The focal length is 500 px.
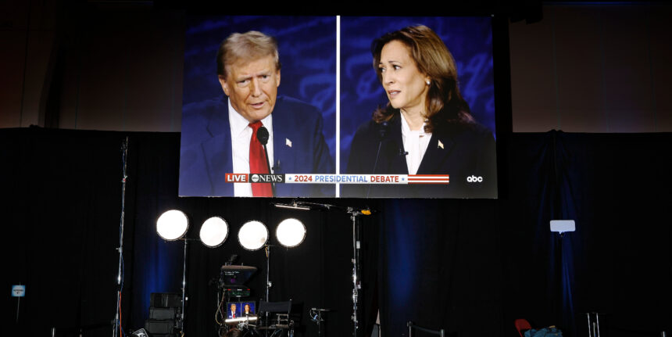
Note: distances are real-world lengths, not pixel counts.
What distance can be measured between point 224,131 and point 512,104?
3852 mm

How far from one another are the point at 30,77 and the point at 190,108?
2459 millimetres

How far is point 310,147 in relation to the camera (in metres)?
5.91

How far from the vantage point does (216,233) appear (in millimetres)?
5887

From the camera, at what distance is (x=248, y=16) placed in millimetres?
6203

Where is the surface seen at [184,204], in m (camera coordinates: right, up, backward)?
(-1.93, -0.46, -6.37)

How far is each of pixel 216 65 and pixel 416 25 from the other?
98.7 inches

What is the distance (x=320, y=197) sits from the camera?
5875 mm

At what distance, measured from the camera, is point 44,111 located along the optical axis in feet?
21.8

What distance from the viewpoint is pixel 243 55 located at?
6.11 m

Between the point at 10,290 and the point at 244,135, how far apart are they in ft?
11.1

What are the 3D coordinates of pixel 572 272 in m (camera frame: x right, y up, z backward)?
(2.96, -1.30, -6.29)

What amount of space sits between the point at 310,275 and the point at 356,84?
242 cm

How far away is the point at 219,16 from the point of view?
619 centimetres

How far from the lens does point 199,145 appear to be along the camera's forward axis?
19.4 ft

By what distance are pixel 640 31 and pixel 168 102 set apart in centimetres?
654

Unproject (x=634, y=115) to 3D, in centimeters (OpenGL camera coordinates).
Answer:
(404, 72, -680)

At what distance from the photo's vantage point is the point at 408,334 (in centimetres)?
599
